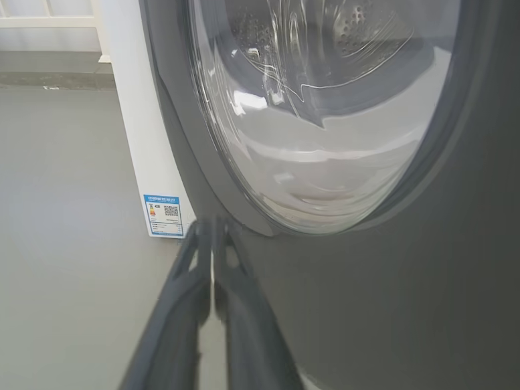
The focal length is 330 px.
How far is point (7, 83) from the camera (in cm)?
132.4
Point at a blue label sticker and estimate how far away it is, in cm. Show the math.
Pixel: (164, 215)
Opposite edges: (145, 217), (181, 213)
Apparent size = √((181 - 145)² + (217 - 213)²) = 36 px
Physical size ≈ 6.9 cm
Distance = focal length × physical size / apparent size = 330 × 6.9 / 36 = 63.2 cm
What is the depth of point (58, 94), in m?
1.285
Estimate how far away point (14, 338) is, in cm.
52.1
